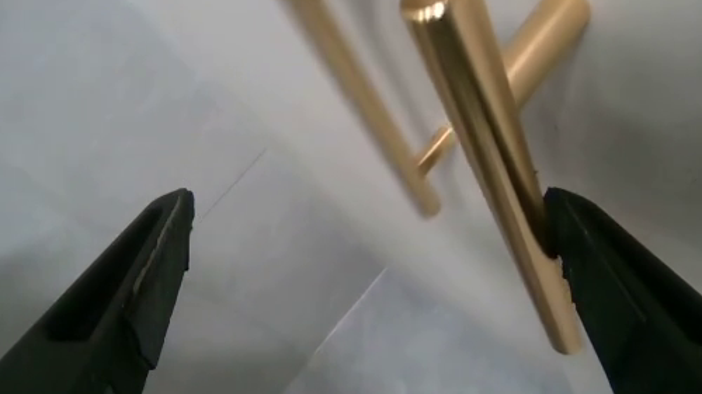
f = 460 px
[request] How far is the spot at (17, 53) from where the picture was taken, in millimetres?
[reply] approx. 399 mm
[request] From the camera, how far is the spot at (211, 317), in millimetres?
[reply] approx. 656 mm
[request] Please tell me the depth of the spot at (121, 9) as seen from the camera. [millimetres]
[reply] approx. 443 mm
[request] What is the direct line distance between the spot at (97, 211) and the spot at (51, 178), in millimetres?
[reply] approx. 58 mm
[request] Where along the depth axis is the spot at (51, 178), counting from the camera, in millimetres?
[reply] approx. 465 mm
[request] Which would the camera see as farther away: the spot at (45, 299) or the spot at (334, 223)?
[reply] the spot at (334, 223)
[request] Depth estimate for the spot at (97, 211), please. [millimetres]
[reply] approx. 502 mm
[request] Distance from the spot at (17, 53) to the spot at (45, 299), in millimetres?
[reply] approx. 272 mm
